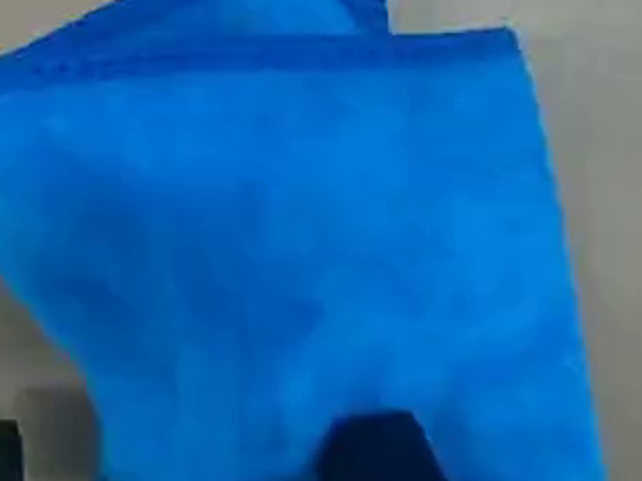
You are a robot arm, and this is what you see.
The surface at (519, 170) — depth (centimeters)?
Approx. 13.9 centimeters
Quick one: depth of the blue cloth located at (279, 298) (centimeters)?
Approx. 13.3 centimeters
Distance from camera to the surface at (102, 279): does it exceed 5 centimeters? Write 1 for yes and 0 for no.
1
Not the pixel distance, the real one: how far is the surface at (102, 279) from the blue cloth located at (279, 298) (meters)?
Approx. 0.029 meters
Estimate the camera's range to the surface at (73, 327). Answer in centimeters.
Approx. 12.6 centimeters
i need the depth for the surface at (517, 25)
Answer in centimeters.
Approx. 17.1 centimeters
